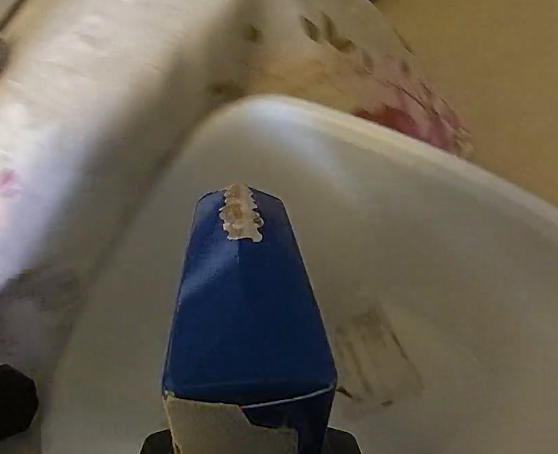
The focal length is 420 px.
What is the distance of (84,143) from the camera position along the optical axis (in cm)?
16.0

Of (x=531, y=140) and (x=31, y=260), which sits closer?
(x=31, y=260)

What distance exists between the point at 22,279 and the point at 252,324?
0.13 m

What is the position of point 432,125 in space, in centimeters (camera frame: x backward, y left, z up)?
(-29.1, -11.4, 7.8)

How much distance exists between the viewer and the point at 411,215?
0.620ft

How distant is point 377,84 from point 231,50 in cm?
10.1

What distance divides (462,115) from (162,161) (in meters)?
0.38

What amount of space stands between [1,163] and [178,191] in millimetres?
102

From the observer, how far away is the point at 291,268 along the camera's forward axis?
7.5 centimetres

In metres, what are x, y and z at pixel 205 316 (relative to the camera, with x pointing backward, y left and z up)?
(-0.064, 0.012, -0.014)

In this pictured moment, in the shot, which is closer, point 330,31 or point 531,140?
point 330,31

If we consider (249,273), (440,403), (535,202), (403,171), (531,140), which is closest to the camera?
(249,273)

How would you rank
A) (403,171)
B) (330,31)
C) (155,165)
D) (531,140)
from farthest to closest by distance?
(531,140) → (330,31) → (155,165) → (403,171)

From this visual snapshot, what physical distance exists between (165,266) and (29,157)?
91 mm

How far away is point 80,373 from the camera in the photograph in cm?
19.0

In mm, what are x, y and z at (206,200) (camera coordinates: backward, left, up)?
(-95, 16, 6)

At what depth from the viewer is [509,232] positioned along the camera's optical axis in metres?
0.14

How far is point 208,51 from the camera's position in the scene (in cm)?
17.5

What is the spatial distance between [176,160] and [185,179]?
0.036 feet

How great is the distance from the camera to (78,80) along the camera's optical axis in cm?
18.7

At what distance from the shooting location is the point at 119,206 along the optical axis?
0.18 m

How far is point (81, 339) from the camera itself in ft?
0.61

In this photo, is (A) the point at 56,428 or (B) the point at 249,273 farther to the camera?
(A) the point at 56,428
